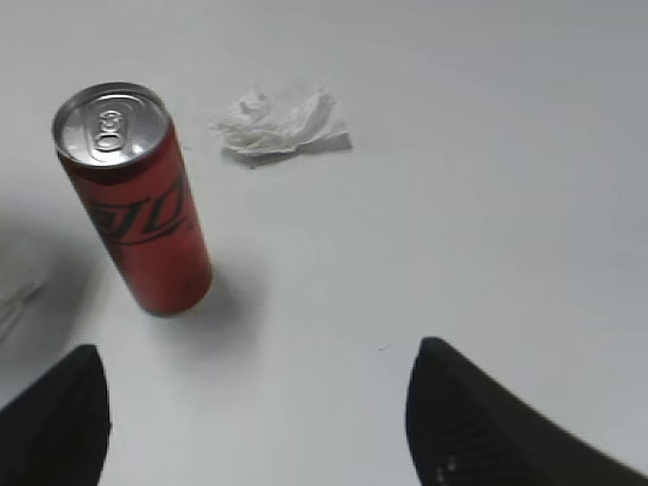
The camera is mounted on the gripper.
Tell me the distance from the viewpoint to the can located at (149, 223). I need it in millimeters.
301 millimeters, roughly.
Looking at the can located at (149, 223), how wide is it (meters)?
0.055 meters
